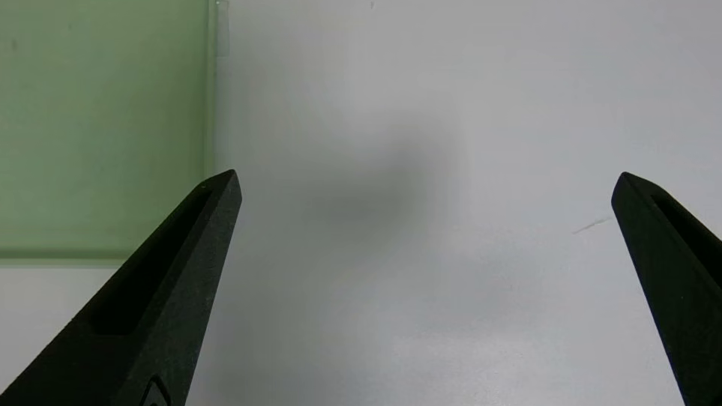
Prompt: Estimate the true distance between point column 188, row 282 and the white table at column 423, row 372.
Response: 18.4 cm

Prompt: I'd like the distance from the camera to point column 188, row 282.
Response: 8.9 cm

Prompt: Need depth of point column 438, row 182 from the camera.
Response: 25.5 cm

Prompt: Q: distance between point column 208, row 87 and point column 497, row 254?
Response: 17.5 cm

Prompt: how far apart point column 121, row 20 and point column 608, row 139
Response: 26.7 cm

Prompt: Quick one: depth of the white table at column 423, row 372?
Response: 24.6 cm

